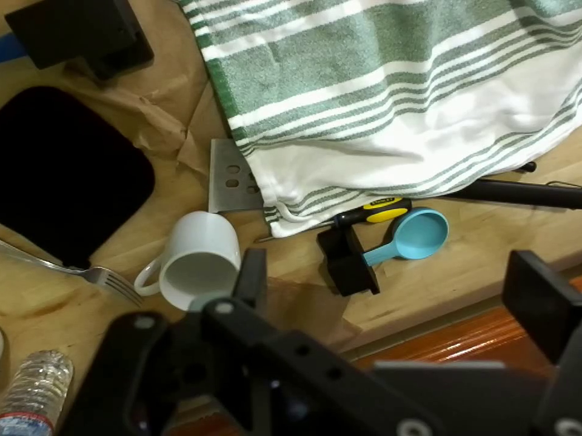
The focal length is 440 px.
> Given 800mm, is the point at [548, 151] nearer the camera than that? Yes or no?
yes
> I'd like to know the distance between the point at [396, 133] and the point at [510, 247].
270mm
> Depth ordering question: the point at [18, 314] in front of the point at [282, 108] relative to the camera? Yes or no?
no
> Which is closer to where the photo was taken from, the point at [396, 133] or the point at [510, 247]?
the point at [396, 133]
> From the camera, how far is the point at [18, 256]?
509mm
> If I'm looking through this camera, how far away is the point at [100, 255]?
533mm
